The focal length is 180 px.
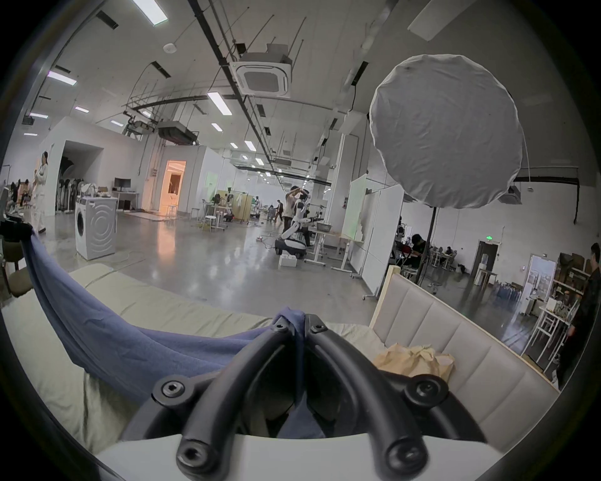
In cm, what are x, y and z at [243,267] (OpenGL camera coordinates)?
(-96.6, -44.7, -286.0)

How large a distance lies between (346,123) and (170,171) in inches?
263.94

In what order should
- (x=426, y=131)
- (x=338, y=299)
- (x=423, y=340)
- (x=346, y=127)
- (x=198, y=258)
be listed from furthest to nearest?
(x=346, y=127) > (x=198, y=258) > (x=338, y=299) > (x=426, y=131) > (x=423, y=340)

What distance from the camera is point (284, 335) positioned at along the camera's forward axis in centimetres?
8.3

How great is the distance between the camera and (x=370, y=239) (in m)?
3.191

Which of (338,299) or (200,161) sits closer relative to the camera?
(338,299)

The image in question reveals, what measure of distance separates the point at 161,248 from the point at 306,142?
6.518 m

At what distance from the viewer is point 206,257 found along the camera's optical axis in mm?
2923

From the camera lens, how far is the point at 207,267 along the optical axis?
2.507 metres

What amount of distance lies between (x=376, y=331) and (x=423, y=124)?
3.598 feet

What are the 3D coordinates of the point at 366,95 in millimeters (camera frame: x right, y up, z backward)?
(1884, 4137, -3745)

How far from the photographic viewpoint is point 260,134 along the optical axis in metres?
6.234

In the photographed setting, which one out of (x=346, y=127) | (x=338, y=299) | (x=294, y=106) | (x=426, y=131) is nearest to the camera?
(x=426, y=131)

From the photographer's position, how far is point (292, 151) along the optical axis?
7157 mm

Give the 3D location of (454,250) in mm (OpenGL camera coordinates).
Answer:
(6427, -385, -5643)

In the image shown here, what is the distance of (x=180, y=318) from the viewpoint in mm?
652

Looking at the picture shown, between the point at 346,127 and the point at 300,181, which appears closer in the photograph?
the point at 346,127

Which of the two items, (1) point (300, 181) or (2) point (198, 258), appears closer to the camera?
(2) point (198, 258)

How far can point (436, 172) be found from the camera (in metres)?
0.685

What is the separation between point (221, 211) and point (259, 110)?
4.035 meters

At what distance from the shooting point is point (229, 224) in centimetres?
636.2

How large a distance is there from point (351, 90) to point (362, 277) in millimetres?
4269

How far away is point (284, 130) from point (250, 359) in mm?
7686
